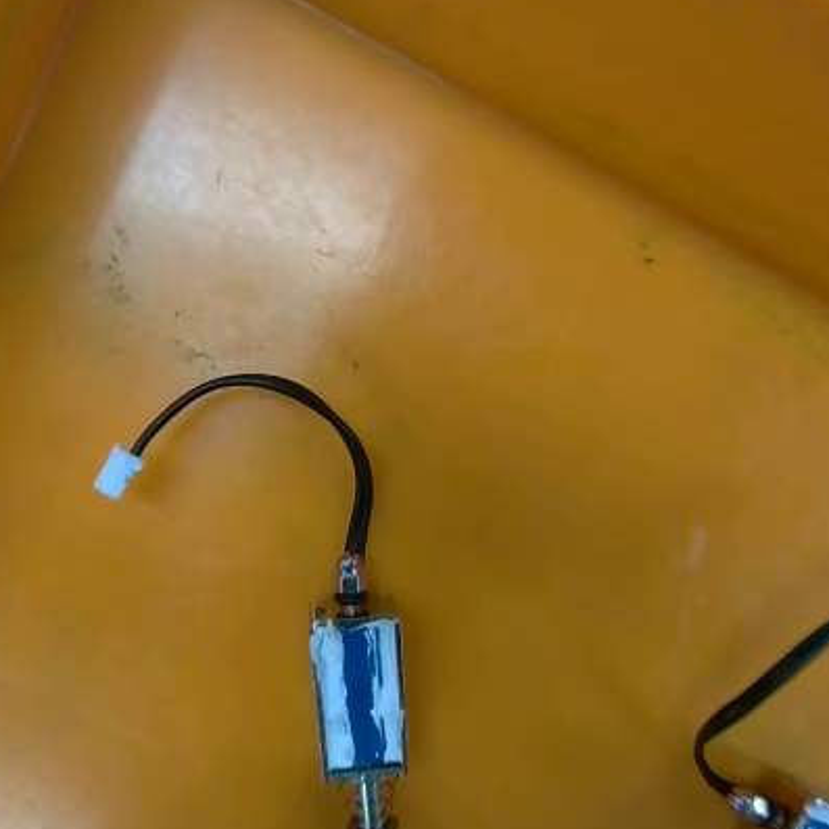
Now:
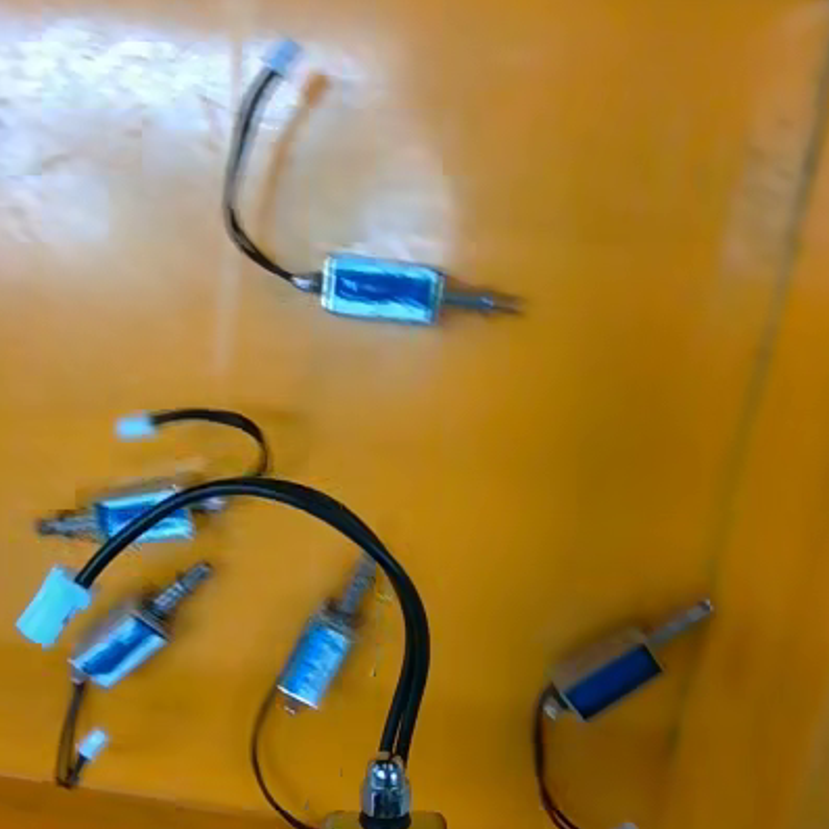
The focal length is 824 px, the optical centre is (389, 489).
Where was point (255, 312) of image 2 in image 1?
[639, 797]
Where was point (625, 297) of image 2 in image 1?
out of view
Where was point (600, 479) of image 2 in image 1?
out of view
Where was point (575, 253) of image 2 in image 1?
out of view
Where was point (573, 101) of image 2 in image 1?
out of view
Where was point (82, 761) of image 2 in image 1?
out of view
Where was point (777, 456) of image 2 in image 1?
out of view
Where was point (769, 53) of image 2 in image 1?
out of view
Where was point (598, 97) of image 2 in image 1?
out of view
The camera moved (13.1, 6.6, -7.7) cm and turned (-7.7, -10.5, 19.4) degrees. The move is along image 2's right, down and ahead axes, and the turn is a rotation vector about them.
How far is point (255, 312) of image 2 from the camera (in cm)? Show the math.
Same point in image 1: (639, 797)
Lens distortion: small
Without the rotation = (639, 797) rotated by (7.7, 10.5, -19.4) degrees = (878, 569)
Shift in x = 878 - 255 = 623 px
Pixels from centre = 878 - 389 = 489 px
Depth = (focal length * move right - pixels from centre * move ahead) / shift = (824 * 13.1 - 489 * (-7.7)) / 623 = (10794.4 - (-3765.3)) / 623 = 14559.7 / 623 = 23.4 cm
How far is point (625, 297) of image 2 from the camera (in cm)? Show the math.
Same point in image 1: out of view, so can't triangulate
Depth: about 22.5 cm
